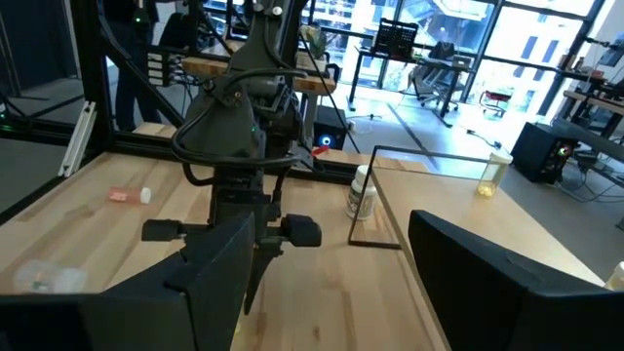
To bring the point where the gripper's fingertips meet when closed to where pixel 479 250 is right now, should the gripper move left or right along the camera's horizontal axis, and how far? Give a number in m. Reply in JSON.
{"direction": "right", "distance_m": 0.031}

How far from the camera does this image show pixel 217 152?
0.889ft

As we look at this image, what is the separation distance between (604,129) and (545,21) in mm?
2005

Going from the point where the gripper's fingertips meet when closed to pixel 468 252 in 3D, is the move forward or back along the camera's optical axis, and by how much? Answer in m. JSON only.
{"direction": "back", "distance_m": 0.032}

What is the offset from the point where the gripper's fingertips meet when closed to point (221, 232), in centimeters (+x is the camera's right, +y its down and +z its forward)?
(-3.5, -0.2, -2.3)

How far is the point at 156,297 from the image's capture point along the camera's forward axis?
0.169 feet

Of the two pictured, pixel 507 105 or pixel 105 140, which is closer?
pixel 105 140

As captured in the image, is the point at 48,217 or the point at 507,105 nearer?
the point at 48,217

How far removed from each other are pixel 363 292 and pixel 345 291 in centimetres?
2.5

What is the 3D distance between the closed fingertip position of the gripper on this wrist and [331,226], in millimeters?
457

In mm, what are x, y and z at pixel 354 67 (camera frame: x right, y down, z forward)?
(607, -1442, 4361)

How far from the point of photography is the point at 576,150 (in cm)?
313.3

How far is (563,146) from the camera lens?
282.7cm

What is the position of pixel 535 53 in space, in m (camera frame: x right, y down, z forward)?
(3.135, -1.658, 4.352)

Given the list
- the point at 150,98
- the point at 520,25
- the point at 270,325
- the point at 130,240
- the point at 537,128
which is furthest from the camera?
the point at 520,25

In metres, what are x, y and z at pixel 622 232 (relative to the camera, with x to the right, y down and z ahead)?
(2.341, 0.452, 2.351)

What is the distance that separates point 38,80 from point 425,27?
4560mm

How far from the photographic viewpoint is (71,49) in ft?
11.092

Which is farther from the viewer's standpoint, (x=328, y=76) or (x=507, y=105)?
(x=507, y=105)

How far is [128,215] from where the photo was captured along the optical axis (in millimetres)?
498

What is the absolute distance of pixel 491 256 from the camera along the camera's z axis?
73mm

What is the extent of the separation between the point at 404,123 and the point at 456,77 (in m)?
1.210

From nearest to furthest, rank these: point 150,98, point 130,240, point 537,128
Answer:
point 130,240 < point 150,98 < point 537,128

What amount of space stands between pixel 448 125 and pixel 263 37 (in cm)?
412.9

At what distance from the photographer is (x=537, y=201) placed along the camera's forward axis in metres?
2.603

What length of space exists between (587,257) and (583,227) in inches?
17.58

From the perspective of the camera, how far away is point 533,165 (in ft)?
9.686
